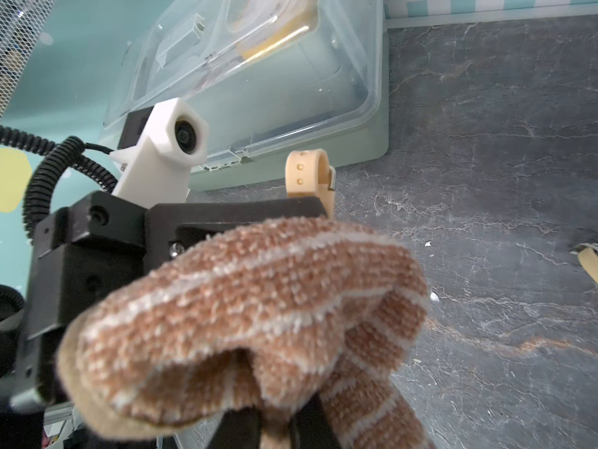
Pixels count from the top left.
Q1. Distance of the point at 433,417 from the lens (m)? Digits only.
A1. 0.26

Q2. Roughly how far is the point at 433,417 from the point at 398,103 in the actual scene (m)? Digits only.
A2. 0.35

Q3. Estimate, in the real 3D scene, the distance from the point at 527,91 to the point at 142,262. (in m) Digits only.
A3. 0.39

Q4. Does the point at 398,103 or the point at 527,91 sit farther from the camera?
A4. point at 398,103

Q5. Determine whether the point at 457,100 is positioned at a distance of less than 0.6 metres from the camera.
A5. Yes

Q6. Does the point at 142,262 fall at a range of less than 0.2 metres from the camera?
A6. Yes

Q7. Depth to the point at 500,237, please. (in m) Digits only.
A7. 0.27

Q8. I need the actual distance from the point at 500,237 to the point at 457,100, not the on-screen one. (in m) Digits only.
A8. 0.16

